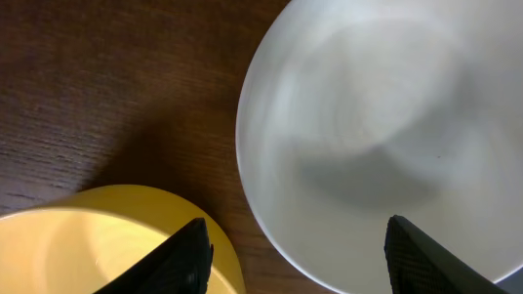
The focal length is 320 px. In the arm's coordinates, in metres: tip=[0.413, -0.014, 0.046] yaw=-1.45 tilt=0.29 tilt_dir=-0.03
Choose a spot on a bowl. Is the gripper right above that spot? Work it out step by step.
Bowl: pixel (424, 106)
Where the gripper would land: (294, 174)
Offset right in the image ~ 0.060 m
Offset up in the image ~ 0.032 m
Image right, in the arm's axes = (cos(yaw), sin(yaw)) = (cos(-1.45), sin(-1.45)) = (0.121, -0.993)
Image up, in the arm's axes = (-sin(yaw), cos(yaw)) = (0.993, 0.121)
Move = offset right * image right + offset up * image up = 0.060 * (0.121, -0.993) + 0.032 * (0.993, 0.121) = (0.039, -0.056) m
New position = tip + move = (0.413, -0.014) + (0.039, -0.056) = (0.452, -0.070) m
Distance to move = sqrt(0.039**2 + (-0.056)**2) = 0.068 m
Lined up (within 0.02 m)? 0.068 >= 0.02, so no
